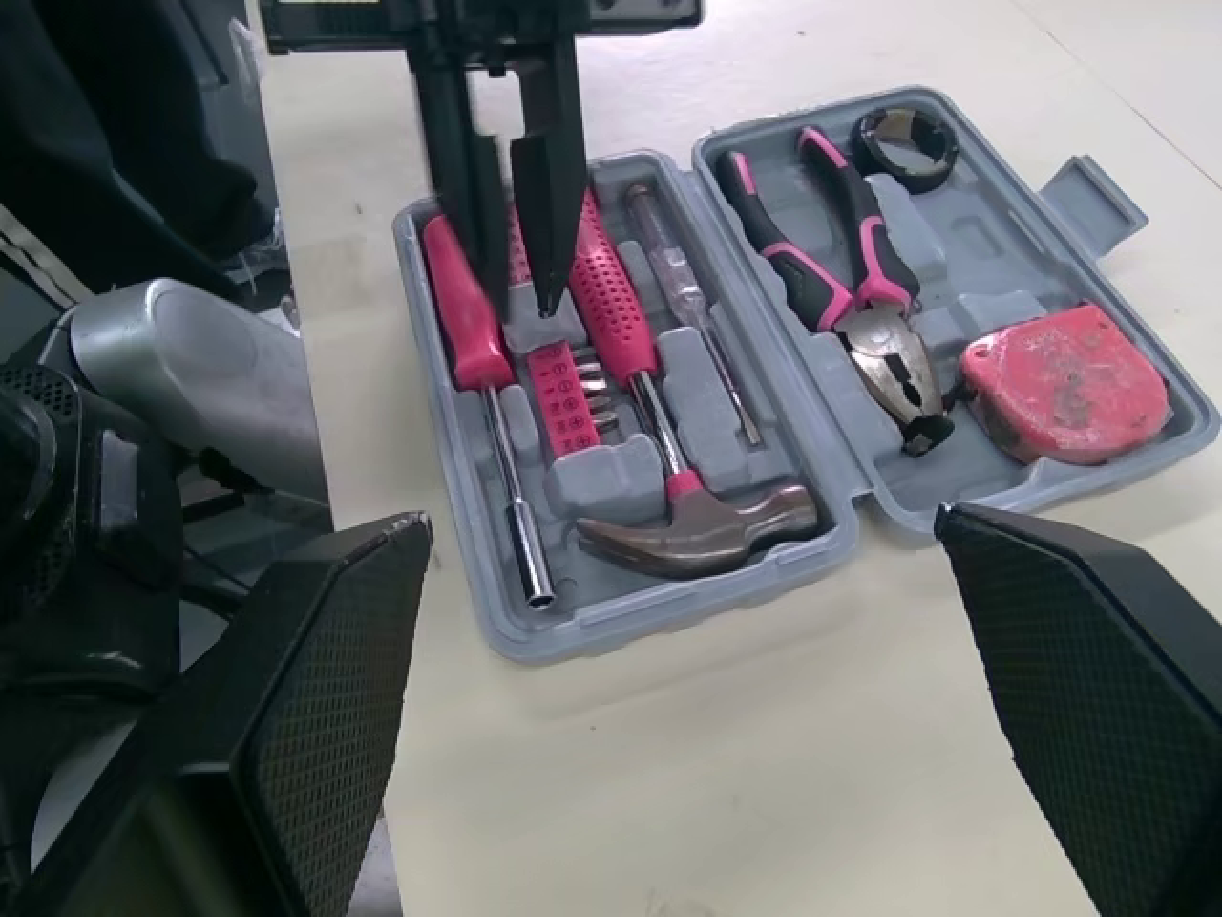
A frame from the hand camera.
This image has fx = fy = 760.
**Question:** Not the length, the width: how wide is the red tape measure at <1060, 383>, in millimeters? Roughly is fine. Reply in plain English.
**Answer:** I'd say 60mm.

**Question:** camera to the hammer at <703, 528> distance pls
[millimeters] Roughly is fine. Reply in plain English.
**Answer:** Roughly 236mm from the viewpoint.

**Question:** What distance separates the black tape roll at <902, 140> from the hammer at <703, 528>, in millimeters? Roughly is fine. Reply in plain English.
**Answer:** Best guess: 221mm.

